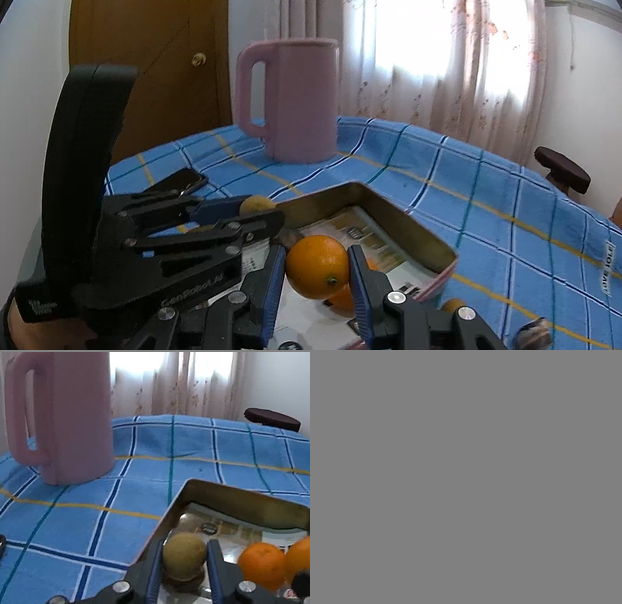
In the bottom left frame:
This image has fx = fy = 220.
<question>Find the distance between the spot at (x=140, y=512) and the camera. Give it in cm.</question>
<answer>About 25.0 cm from the camera.</answer>
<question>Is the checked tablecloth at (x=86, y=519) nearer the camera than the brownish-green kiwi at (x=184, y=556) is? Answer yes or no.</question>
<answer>No.</answer>
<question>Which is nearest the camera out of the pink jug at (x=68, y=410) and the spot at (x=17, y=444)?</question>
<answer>The spot at (x=17, y=444) is closer.</answer>
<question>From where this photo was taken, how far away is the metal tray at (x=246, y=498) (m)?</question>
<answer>The depth is 0.216 m.</answer>
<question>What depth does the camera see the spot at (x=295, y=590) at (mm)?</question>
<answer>75 mm.</answer>
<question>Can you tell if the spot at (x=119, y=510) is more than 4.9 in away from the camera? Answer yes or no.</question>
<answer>Yes.</answer>
